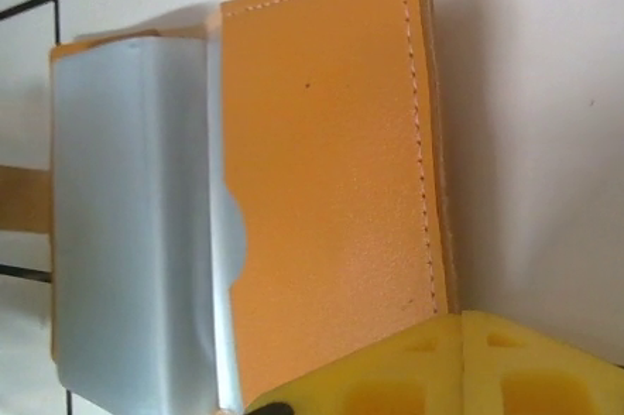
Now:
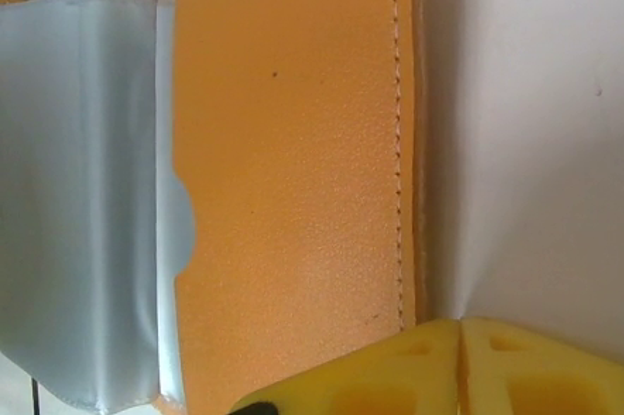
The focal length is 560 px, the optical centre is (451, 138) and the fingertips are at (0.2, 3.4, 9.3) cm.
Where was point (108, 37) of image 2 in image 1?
[165, 75]
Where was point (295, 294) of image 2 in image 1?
[337, 289]
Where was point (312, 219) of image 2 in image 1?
[348, 214]
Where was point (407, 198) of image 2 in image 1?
[430, 182]
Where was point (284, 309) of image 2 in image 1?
[328, 306]
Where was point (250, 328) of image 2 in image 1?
[299, 328]
